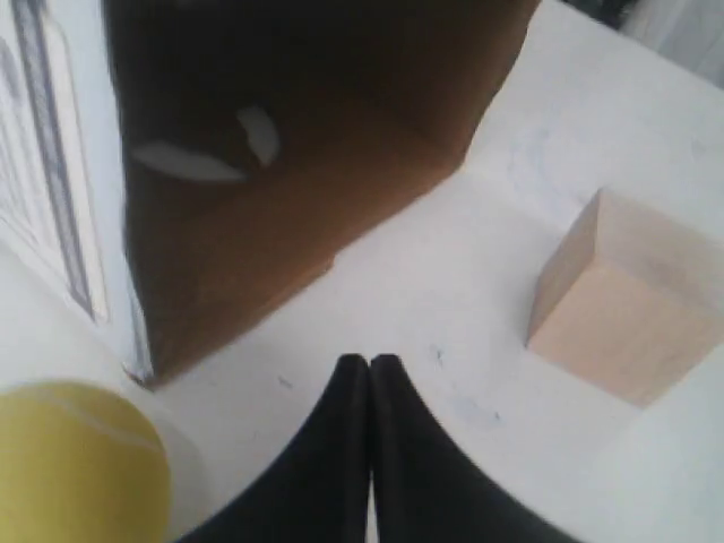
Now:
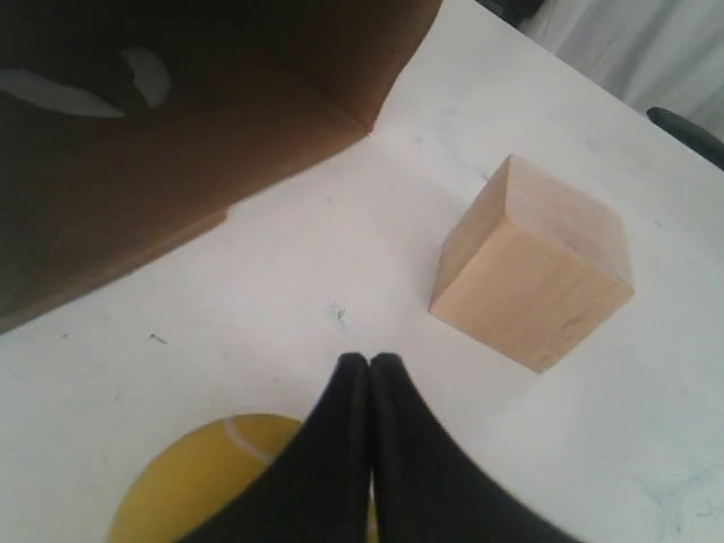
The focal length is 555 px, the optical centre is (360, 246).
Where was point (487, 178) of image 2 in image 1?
[582, 203]
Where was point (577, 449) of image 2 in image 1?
[681, 486]
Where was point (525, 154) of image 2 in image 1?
[624, 171]
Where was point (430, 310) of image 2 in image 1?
[527, 346]
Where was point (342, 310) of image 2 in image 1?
[441, 350]
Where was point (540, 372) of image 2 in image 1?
[641, 408]
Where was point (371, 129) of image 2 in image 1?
[463, 162]
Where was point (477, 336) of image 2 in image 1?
[575, 371]
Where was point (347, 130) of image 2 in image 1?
[440, 167]
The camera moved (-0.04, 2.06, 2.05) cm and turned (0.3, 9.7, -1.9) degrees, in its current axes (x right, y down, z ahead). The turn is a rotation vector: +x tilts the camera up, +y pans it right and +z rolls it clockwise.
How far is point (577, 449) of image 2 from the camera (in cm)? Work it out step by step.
Same point in image 1: (681, 486)
Lens distortion: small
Corrected for the turn = (681, 486) rotated by (-0.3, -9.7, 1.9) degrees = (559, 479)
Shift in y = 479 - 449 = 30 px
Pixels from centre = 479 - 246 = 233 px
Depth = (focal length * move down - pixels from centre * move ahead) / shift = (555 * 2.06 - 233 * 2.05) / 30 = (1143.3 - 477.65) / 30 = 665.65 / 30 = 22.2 cm
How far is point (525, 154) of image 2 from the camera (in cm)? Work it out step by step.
Same point in image 1: (624, 171)
Lens distortion: small
Corrected for the turn = (624, 171) rotated by (-0.3, -9.7, 1.9) degrees = (518, 185)
Shift in y = 185 - 154 = 31 px
Pixels from centre = 185 - 246 = -61 px
Depth = (focal length * move down - pixels from centre * move ahead) / shift = (555 * 2.06 - (-61) * 2.05) / 31 = (1143.3 - (-125.05)) / 31 = 1268.35 / 31 = 40.9 cm
